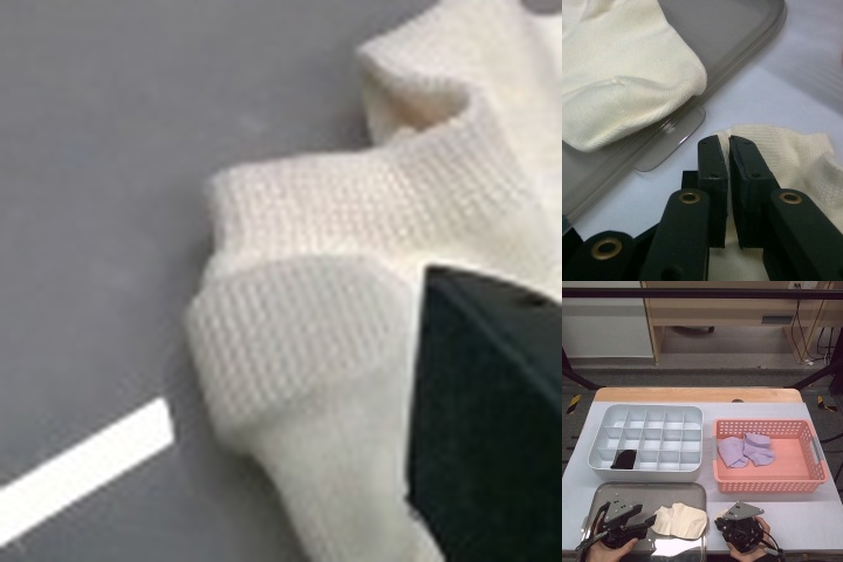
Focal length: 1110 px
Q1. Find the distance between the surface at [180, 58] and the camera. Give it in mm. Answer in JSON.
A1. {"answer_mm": 167}

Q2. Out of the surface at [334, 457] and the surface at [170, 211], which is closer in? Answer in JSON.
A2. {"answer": "surface at [334, 457]"}

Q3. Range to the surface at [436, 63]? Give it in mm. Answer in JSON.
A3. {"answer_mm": 153}

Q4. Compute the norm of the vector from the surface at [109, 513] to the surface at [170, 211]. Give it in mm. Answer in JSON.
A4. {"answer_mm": 44}

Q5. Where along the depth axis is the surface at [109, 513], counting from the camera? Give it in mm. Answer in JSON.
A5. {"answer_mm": 125}

